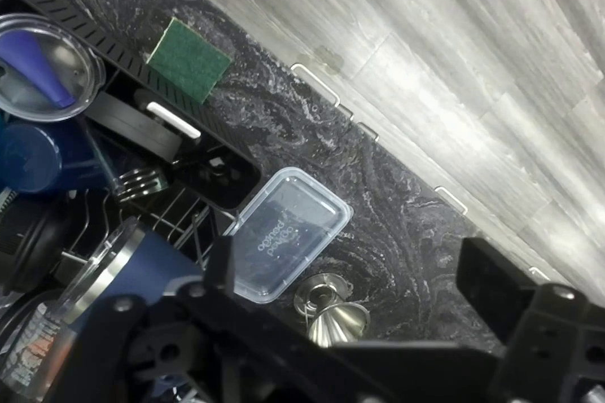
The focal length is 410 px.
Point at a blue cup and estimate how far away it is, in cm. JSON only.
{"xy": [44, 161], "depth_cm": 33.1}
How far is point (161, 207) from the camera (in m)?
0.516
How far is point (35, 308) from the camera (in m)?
0.400
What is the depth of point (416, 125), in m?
1.750
